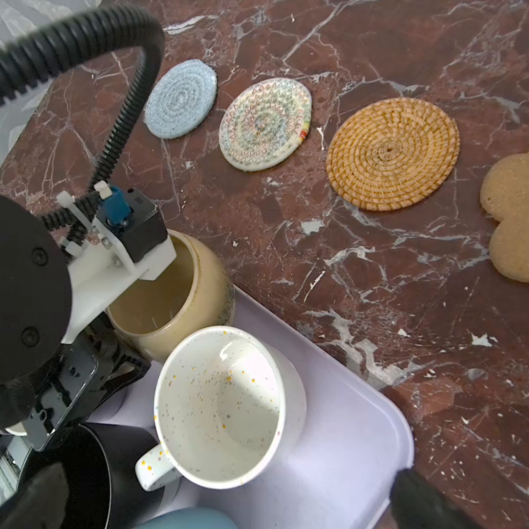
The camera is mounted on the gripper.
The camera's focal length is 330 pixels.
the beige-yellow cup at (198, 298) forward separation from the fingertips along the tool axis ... 15.1 centimetres
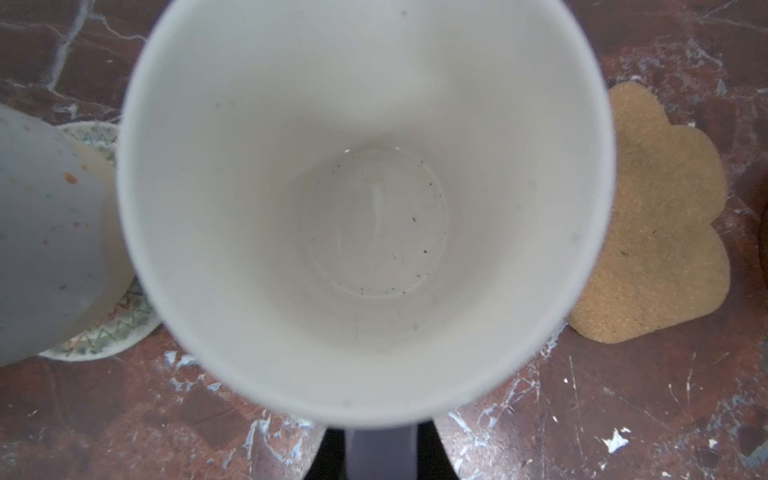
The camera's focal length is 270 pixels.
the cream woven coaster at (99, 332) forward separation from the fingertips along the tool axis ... 3.5 centimetres
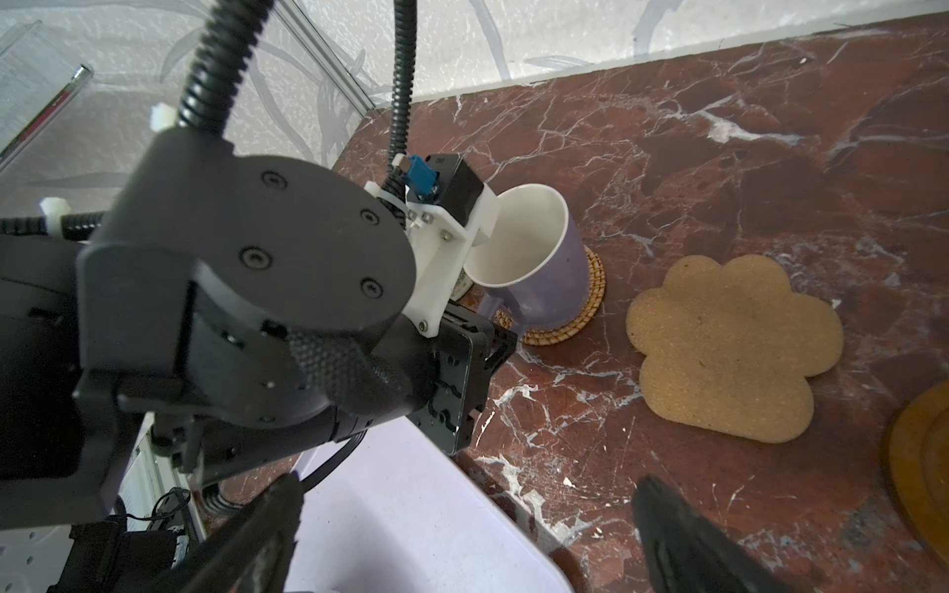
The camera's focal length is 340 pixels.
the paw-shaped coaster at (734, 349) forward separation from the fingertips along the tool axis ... 12.3 centimetres
